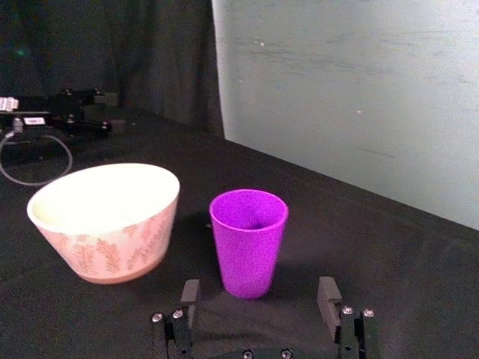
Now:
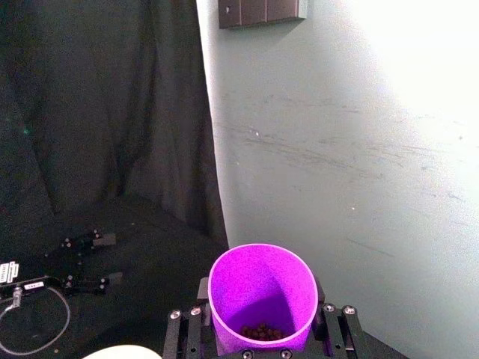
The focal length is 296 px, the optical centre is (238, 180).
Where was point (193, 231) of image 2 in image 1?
[196, 130]
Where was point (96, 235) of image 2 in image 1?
[98, 92]
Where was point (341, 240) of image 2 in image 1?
[345, 148]
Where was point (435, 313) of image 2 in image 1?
[434, 211]
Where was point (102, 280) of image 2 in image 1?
[105, 123]
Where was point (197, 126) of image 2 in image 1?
[200, 37]
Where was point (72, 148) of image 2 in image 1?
[69, 49]
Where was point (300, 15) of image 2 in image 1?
out of view
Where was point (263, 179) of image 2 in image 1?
[267, 94]
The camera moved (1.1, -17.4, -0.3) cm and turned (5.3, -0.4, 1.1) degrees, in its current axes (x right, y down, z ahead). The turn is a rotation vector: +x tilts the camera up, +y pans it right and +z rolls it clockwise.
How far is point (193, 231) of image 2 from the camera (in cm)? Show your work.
In image 1: (196, 130)
Lens distortion: small
With the camera's turn undone = (196, 130) rotated by (-5.3, 0.4, -1.1) degrees = (198, 159)
Disparity in y = 159 - 231 = -72 px
Pixels from centre = 159 - 180 = -21 px
Depth = (focal length × move down - pixels from centre × move ahead) / disparity = (296 × (-17.4) - (-21) × (-0.3)) / (-72) = (-5150.4 - 6.3) / (-72) = -5156.7 / (-72) = 71.6 cm
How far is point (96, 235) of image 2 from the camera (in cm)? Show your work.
In image 1: (98, 92)
Lens distortion: small
With the camera's turn undone = (98, 92) rotated by (-5.3, 0.4, -1.1) degrees = (102, 124)
Disparity in y = 124 - 235 = -111 px
Pixels from centre = 124 - 180 = -56 px
Depth = (focal length × move down - pixels from centre × move ahead) / disparity = (296 × (-17.4) - (-56) × (-0.3)) / (-111) = (-5150.4 - 16.8) / (-111) = -5167.2 / (-111) = 46.6 cm
